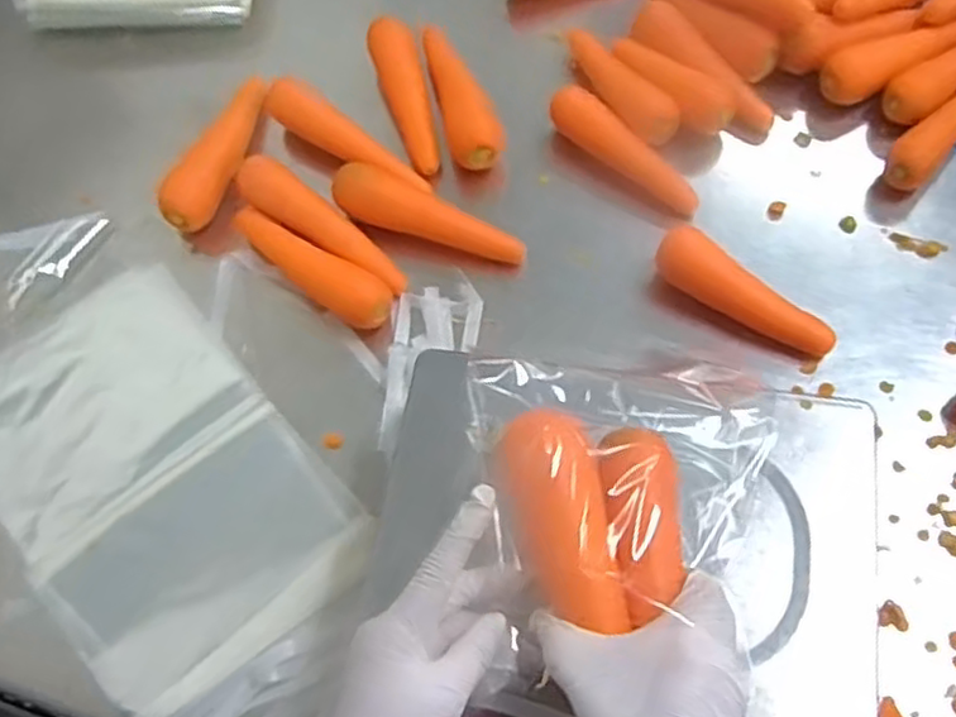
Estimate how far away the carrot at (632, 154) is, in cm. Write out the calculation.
Edges: (553, 95), (694, 214)
Physical size ≈ 15.9 cm
Apparent size = √((694 - 553)² + (214 - 95)²) = 185 px
Focal length ≈ 820 px
Depth = focal length × physical size / apparent size = 820 × 15.9 / 185 = 70.5 cm
